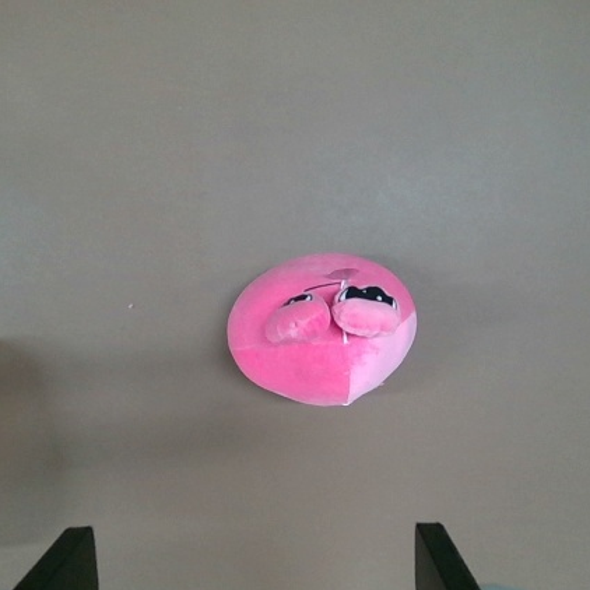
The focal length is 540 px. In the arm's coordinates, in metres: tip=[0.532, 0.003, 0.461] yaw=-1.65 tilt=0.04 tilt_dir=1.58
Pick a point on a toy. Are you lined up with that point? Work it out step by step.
Toy: at (322, 327)
Going straight down, the gripper lands at: (293, 360)
Offset right in the image ≈ 0.024 m
Offset up in the image ≈ 0.034 m
Image right, in the arm's axes = (cos(yaw), sin(yaw)) = (cos(-1.65), sin(-1.65)) = (-0.079, -0.997)
Image up, in the arm's axes = (-sin(yaw), cos(yaw)) = (0.997, -0.079)
Move = offset right × image right + offset up × image up = 0.024 × (-0.079, -0.997) + 0.034 × (0.997, -0.079) = (0.032, -0.027) m
Goal = tip + move = (0.532, 0.003) + (0.032, -0.027) = (0.564, -0.024) m
Distance to move = √(0.032² + (-0.027)²) = 0.042 m
Lined up (within 0.02 m)? 0.042 ≥ 0.02, so no
